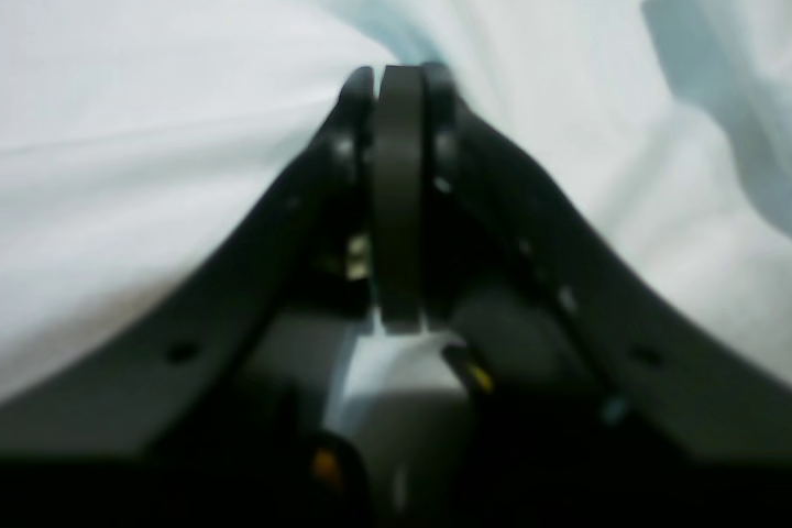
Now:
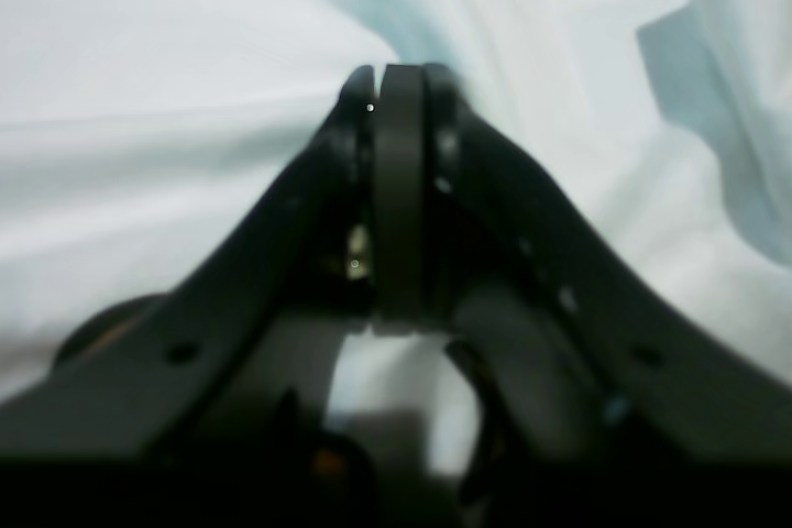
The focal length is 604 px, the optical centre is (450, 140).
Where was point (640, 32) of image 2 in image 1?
[646, 4]
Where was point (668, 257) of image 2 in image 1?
[680, 246]
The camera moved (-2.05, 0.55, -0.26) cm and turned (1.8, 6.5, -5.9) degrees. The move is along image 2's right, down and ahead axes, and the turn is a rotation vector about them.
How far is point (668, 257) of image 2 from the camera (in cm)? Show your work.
Same point in image 1: (680, 246)
Lens distortion: small
Without the rotation = (680, 246) rotated by (-1.8, -6.5, 5.9) degrees = (593, 281)
Parallax in x = 593 - 668 = -75 px
Pixels from centre = 593 - 450 = 143 px
Depth = (focal length * move right - pixels from centre * move ahead) / parallax = (604 * (-2.05) - 143 * (-0.26)) / (-75) = (-1238.2 - (-37.18)) / (-75) = -1201.02 / (-75) = 16.0 cm
